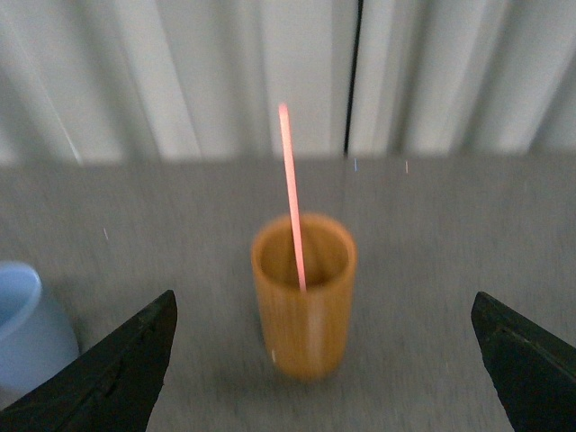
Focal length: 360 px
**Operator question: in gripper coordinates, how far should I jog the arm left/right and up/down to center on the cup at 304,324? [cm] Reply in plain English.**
To line the gripper up with the cup at 304,324 in its own frame, it should move 0.3cm right and 12.9cm down.

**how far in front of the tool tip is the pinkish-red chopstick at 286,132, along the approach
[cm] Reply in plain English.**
Along the tool axis, the pinkish-red chopstick at 286,132 sits beyond the tool tip by 19.4cm.

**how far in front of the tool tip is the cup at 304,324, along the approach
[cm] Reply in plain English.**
Along the tool axis, the cup at 304,324 sits beyond the tool tip by 11.5cm.

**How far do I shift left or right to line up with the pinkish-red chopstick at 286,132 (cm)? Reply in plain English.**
Centering the tool tip on the pinkish-red chopstick at 286,132 calls for a sideways translation of 1.0cm left.

